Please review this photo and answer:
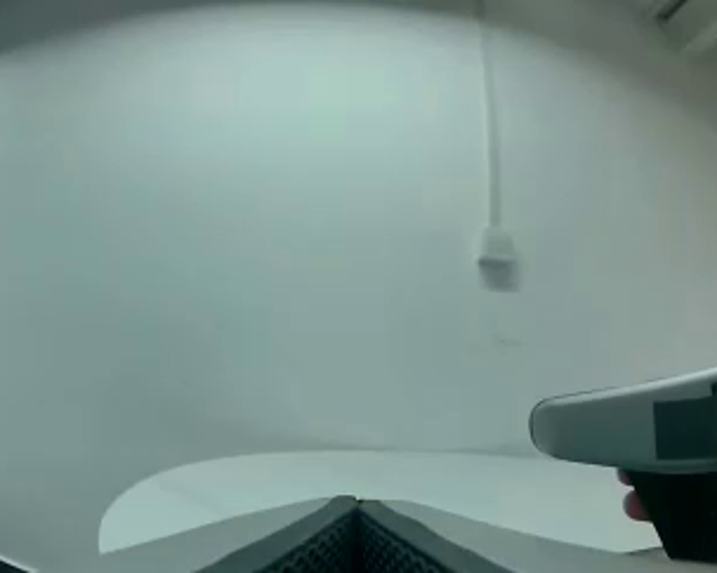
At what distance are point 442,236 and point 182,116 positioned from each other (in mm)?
871

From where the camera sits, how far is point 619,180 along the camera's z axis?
105.6 centimetres

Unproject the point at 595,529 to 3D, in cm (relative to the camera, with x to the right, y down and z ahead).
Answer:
(41.6, 41.0, 46.5)

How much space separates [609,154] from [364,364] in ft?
3.591

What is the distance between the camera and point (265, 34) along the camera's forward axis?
3.462 ft

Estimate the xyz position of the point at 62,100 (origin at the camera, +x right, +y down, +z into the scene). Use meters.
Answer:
(-1.050, -0.700, 0.996)

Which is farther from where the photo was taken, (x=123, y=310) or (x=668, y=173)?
(x=668, y=173)

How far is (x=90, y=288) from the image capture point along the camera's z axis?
91.8 centimetres

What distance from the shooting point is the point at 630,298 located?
1.004 m

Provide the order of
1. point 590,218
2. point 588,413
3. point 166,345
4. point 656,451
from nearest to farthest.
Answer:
point 656,451
point 588,413
point 166,345
point 590,218

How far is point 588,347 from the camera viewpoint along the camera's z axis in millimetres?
974

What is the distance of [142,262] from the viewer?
93.7 cm

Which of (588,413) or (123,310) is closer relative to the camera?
(588,413)

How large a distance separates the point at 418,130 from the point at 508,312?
596mm

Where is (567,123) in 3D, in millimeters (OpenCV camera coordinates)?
(699, -562, 1069)

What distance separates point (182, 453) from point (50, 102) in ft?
4.345

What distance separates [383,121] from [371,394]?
31.28 inches

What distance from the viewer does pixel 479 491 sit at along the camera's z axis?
0.651 meters

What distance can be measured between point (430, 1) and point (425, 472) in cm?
151.2

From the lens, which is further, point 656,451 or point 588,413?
point 588,413

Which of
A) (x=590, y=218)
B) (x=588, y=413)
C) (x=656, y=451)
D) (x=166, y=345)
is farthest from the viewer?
(x=590, y=218)

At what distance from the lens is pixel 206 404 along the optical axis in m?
0.894

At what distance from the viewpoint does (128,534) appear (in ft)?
1.259
